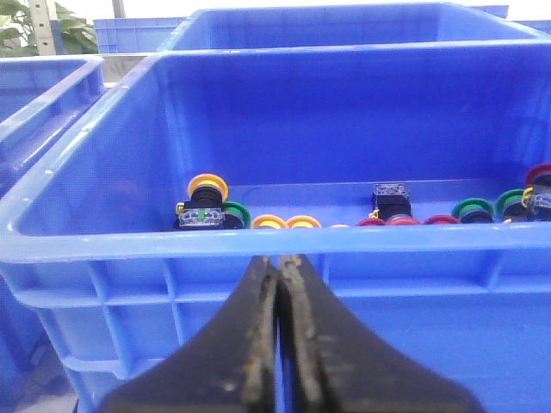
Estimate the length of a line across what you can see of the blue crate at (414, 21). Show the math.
Actual span ≈ 41.8 cm
Opposite edges: (175, 30), (503, 20)
Span in the image = √((503 − 175)² + (30 − 20)²) = 328 px
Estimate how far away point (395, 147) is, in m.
0.486
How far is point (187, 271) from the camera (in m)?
0.174
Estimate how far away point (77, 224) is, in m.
0.242
